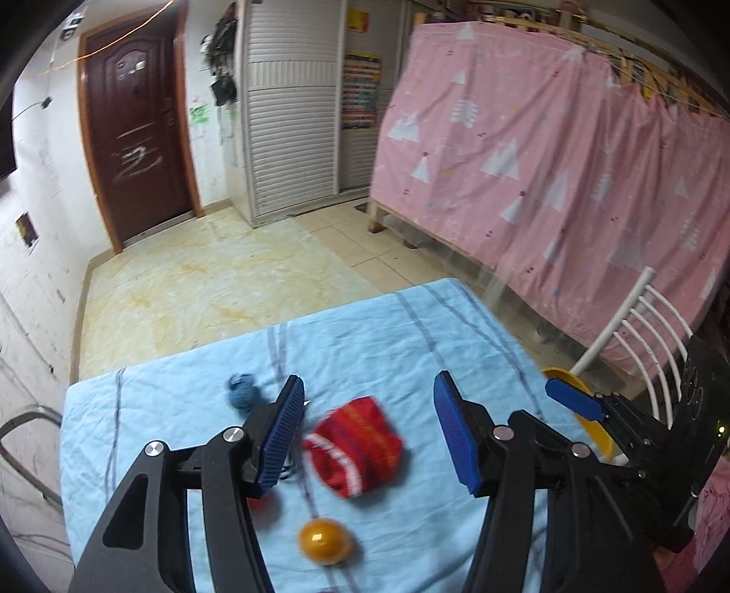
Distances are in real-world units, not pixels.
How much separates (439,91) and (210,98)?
1.70 m

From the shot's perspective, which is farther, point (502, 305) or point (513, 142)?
point (502, 305)

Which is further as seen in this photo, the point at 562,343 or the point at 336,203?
the point at 336,203

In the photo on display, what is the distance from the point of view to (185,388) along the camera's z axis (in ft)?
0.78

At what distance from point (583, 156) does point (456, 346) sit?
1.17 meters

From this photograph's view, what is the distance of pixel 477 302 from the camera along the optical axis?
36.4 centimetres

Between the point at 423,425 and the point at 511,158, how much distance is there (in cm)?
132.7

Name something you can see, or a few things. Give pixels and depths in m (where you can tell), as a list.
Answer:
- table [410,329]: 0.317 m
- red crumpled wrapper [358,445]: 0.198 m
- small orange ball [325,540]: 0.140 m
- white chair [621,313]
- pink tree-print curtain [570,182]: 0.884 m

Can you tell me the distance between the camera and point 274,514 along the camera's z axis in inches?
6.66

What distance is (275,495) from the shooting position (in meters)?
0.18

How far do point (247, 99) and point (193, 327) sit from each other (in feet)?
4.58

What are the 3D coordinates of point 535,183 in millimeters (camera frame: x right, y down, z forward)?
(765, -575, 1008)

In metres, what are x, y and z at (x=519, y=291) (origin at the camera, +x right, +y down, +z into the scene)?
(0.735, -0.091, 1.212)

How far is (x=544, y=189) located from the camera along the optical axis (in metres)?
0.99

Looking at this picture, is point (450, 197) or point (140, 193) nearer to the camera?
point (450, 197)

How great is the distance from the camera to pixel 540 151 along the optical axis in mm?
936

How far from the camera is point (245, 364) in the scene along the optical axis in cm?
26.8

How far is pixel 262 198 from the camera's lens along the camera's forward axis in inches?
71.19
